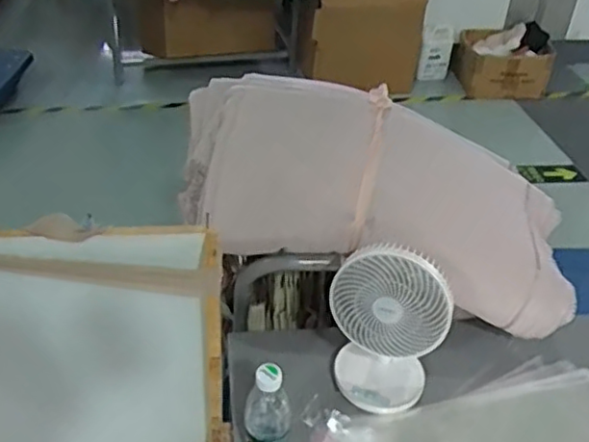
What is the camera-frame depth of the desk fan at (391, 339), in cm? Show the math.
Edge pixels: (389, 243), (389, 414)
Real span across the line of sight: about 24.1 cm
Apparent span = 414 - 243 = 171 px
Focal length: about 650 px
Depth = focal length * real span / apparent span = 650 * 24.1 / 171 = 91.6 cm
